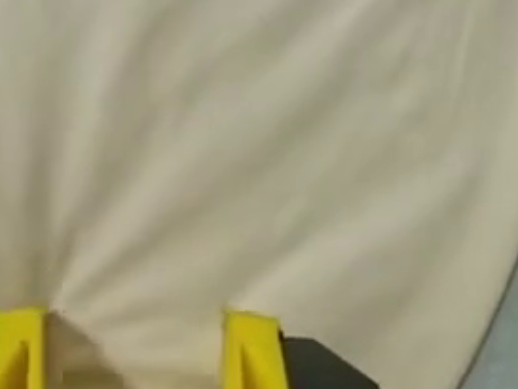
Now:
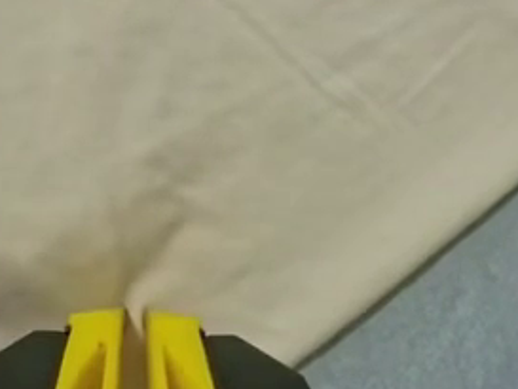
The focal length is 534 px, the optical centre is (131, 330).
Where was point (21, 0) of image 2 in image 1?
[126, 145]
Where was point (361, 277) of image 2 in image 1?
[486, 267]
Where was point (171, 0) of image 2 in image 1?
[244, 95]
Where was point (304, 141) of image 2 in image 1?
[397, 171]
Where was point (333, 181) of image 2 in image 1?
[431, 195]
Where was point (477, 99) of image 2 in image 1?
[504, 62]
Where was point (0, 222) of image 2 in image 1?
[198, 347]
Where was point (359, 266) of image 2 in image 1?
[481, 258]
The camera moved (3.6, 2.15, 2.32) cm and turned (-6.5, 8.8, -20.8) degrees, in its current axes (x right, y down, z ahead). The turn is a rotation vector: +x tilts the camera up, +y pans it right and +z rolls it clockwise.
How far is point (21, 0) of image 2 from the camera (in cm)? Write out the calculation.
Match in image 1: (126, 145)
Lens distortion: too large to triangulate
Depth by eye: about 16.2 cm
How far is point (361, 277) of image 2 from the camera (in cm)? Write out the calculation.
Match in image 1: (486, 267)
Lens distortion: too large to triangulate
Depth by eye: about 20.4 cm
